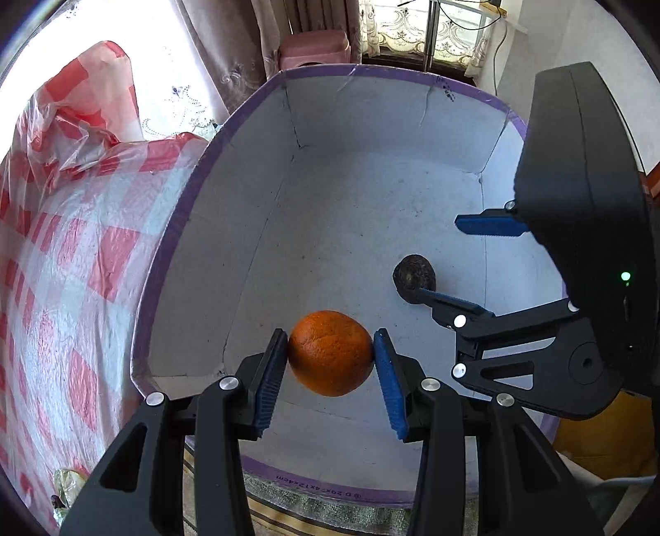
**Question:** Estimate how far from the lens the surface at (x=175, y=140) is. Measure in m. Just the number.
**Answer:** 0.173

**Question:** How far does the camera sit from the surface at (x=441, y=125)? Measure in m. Just the number.
**Answer:** 0.225

**Question:** In the actual world, the surface at (x=403, y=278) is how far from the surface at (x=441, y=125)? Measure in m. Just the number.
**Answer:** 0.178

**Question:** Checking: how far is the surface at (x=170, y=292) from my camera right now? Measure in m. Just the number.
**Answer:** 0.143

**Question:** Can you tell how far the surface at (x=252, y=138) is from the camera? Measure in m. Just the number.
**Answer:** 0.202

**Question:** Can you tell how far the surface at (x=408, y=161) is from the camera? Measure in m. Just the number.
**Answer:** 0.276

**Question:** Between the surface at (x=175, y=140) and the surface at (x=496, y=347), how far is it? Measure in m. Just the number.
**Answer:** 0.278

**Question:** How distant is the surface at (x=170, y=292) from the surface at (x=408, y=161)? Measure in m. Just the number.
**Answer:** 0.281

